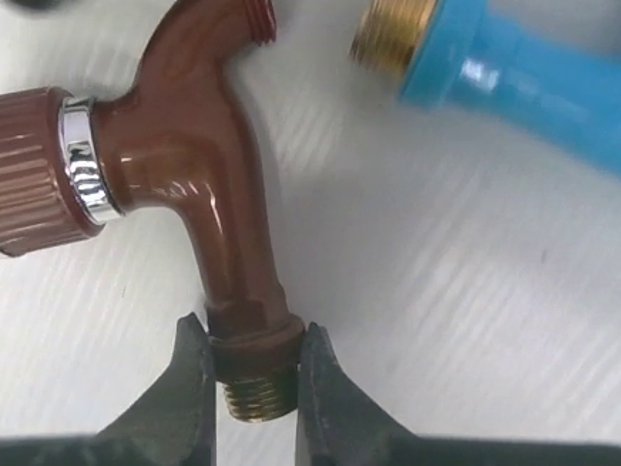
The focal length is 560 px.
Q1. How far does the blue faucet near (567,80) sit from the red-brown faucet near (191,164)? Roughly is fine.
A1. Just about 0.08 metres.

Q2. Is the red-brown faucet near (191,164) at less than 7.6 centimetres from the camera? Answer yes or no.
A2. No

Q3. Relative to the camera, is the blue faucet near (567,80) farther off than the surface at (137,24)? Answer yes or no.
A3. No

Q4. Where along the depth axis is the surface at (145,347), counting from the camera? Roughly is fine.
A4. 0.16 metres, roughly.

